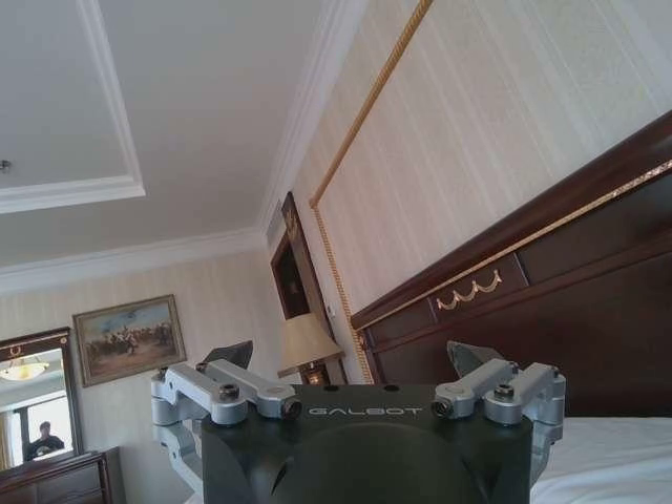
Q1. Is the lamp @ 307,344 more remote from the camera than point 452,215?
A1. Yes.

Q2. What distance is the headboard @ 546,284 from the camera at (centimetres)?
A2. 107 cm.

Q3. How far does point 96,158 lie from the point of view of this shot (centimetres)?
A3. 263 cm.

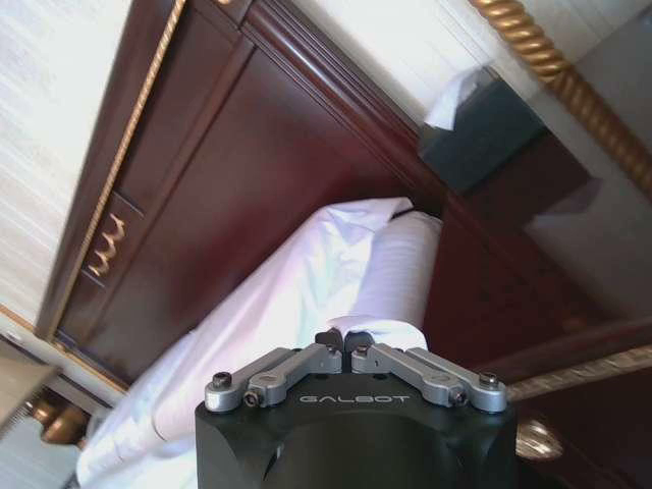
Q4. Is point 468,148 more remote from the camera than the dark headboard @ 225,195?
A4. No.

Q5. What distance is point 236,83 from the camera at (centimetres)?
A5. 75 cm.

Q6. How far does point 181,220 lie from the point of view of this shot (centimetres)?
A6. 103 cm.

